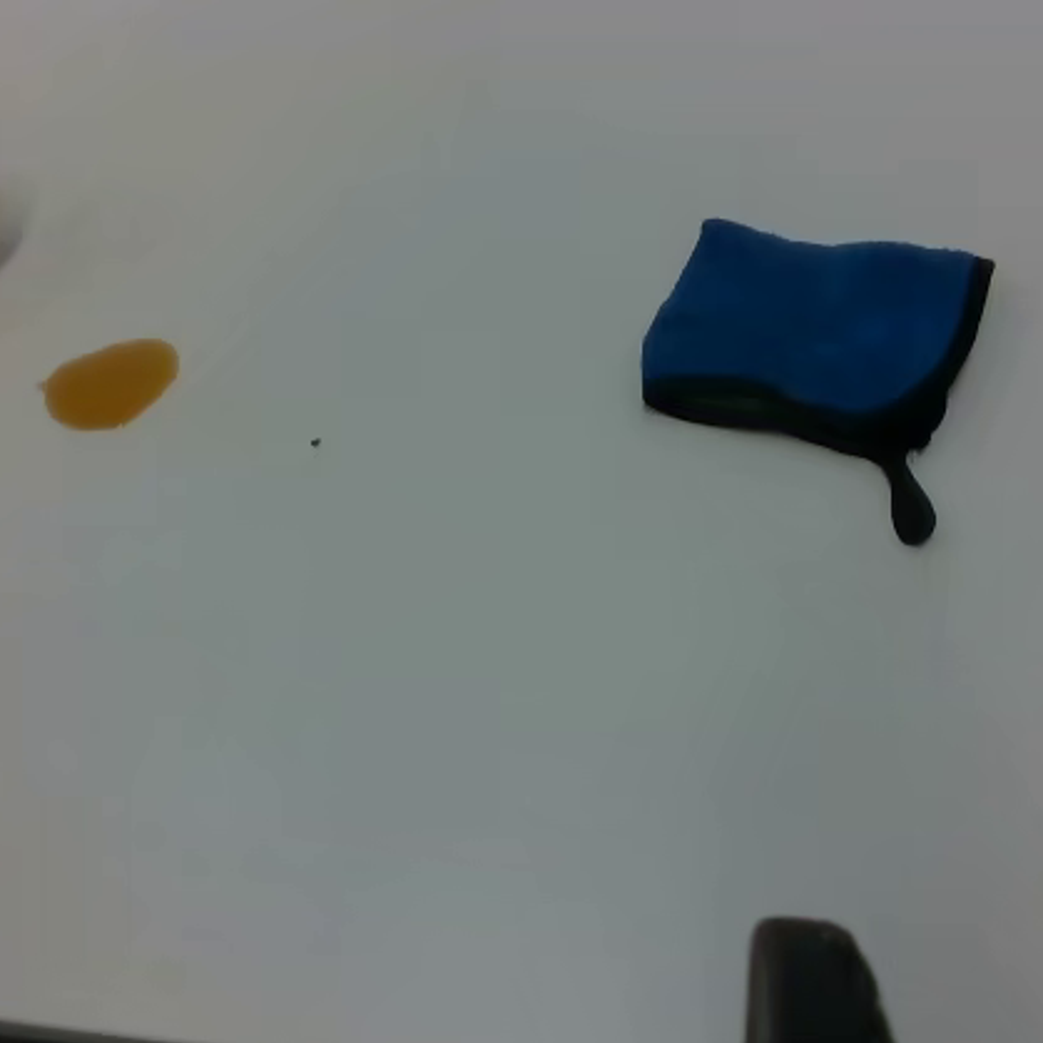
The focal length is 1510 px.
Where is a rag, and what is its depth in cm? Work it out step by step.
Pixel: (810, 337)
Endpoints: (647, 331), (946, 400)
Size in pixels = √((946 − 647)² + (400 − 331)²) = 307 px
Physical size ≈ 11.8 cm
Distance = focal length × physical size / size in pixels = 1510 × 11.8 / 307 = 58.0 cm
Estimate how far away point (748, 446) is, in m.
0.586
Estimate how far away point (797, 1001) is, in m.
0.108
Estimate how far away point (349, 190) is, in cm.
67.9
